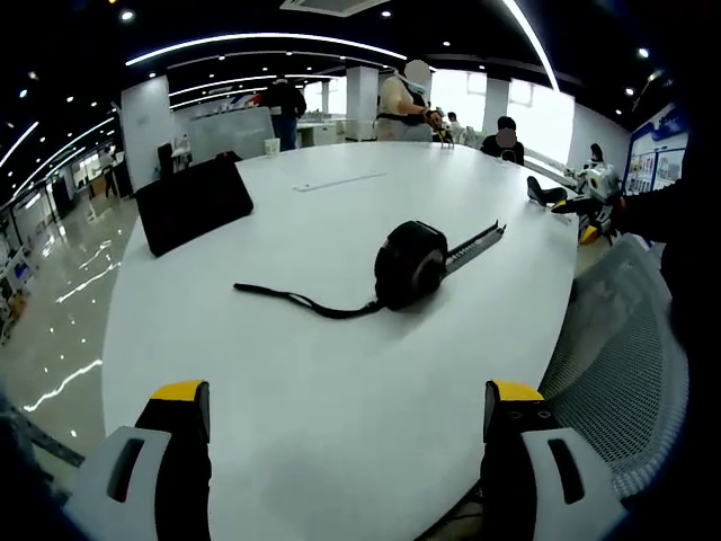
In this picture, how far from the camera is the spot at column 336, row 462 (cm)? About 13.6 centimeters.
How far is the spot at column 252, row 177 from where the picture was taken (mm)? About 672 millimeters.
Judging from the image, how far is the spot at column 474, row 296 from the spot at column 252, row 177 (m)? About 0.708 meters.
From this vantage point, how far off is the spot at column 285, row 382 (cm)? About 18.8 centimeters.
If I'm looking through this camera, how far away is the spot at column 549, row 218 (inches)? About 21.9 inches.
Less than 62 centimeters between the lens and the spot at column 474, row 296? Yes.
